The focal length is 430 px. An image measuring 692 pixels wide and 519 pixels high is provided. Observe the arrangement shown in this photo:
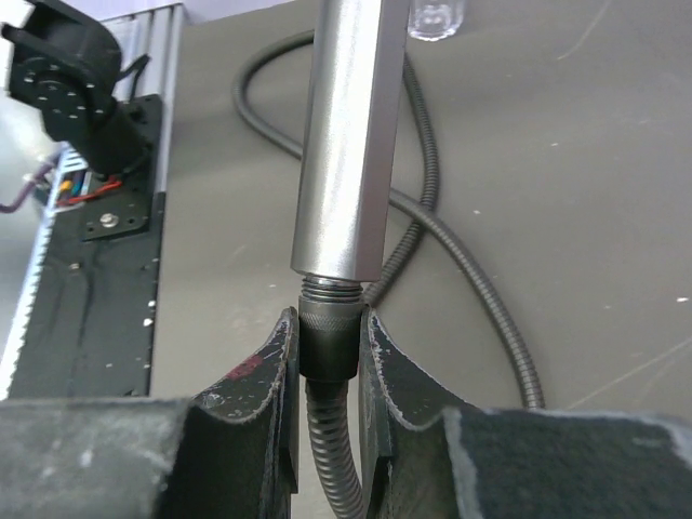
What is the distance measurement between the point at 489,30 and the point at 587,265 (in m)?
0.314

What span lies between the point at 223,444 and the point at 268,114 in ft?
1.539

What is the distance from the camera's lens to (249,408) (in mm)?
71

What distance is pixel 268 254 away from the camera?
0.372m

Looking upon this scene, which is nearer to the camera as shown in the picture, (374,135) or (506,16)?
(374,135)

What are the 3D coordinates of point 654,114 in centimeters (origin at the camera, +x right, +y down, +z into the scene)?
(28.7, -13.8, 38.9)

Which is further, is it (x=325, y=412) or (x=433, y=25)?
(x=433, y=25)

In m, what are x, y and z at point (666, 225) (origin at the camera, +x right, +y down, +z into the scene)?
(0.254, -0.030, 0.332)

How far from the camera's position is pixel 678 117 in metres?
0.384

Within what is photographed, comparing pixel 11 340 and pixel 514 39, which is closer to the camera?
pixel 11 340

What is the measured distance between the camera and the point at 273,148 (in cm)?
43.8

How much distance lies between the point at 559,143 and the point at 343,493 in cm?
36.9

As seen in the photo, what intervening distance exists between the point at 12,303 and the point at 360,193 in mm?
407

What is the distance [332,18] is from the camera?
0.128 metres

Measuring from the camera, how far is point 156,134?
1.527 ft

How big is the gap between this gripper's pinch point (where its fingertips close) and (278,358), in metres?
0.051

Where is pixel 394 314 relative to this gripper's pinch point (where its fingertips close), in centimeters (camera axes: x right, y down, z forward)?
(4.1, 1.9, 17.8)

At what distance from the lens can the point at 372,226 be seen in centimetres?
13.1

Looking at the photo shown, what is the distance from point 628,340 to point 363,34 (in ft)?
0.926

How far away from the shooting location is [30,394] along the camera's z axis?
33.4 centimetres

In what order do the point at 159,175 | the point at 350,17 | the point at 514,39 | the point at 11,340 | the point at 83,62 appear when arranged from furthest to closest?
the point at 514,39 > the point at 159,175 > the point at 11,340 > the point at 83,62 > the point at 350,17

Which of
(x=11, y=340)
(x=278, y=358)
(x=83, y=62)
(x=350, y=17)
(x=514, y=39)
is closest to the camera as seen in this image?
(x=278, y=358)

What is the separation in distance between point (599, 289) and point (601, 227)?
0.057 meters

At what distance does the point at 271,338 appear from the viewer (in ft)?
0.371

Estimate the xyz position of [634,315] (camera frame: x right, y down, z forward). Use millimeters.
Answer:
(207, 37, 301)

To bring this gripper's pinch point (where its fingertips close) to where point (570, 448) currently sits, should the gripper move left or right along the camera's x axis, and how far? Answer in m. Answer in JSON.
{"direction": "right", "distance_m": 0.021}

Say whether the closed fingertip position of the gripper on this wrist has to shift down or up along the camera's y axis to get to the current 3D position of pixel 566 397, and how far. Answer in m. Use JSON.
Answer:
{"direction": "down", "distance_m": 0.069}
